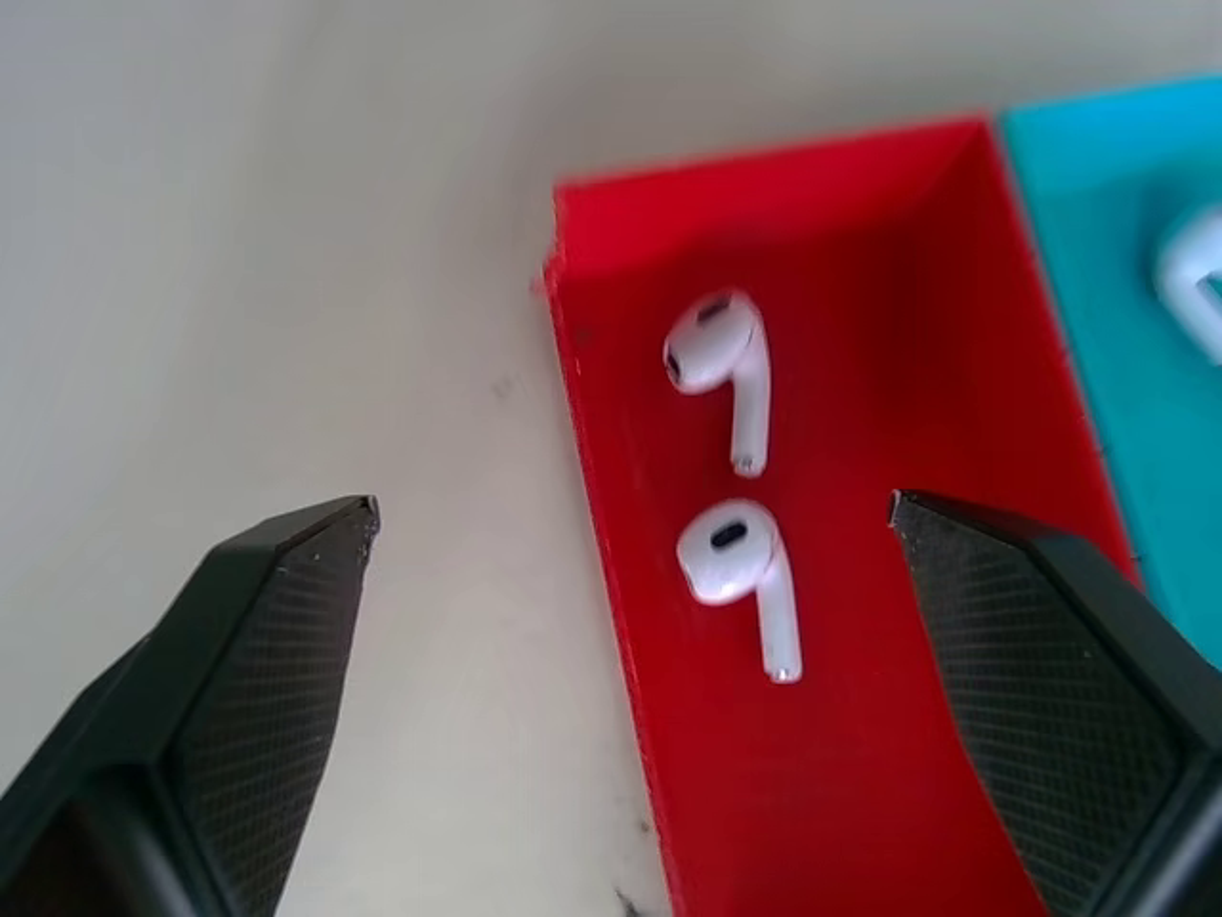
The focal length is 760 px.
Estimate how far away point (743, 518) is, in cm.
13.9
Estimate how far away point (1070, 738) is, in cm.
6.6
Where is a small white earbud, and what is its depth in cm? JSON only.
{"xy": [732, 549], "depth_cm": 13.8}
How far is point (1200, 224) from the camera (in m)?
0.147
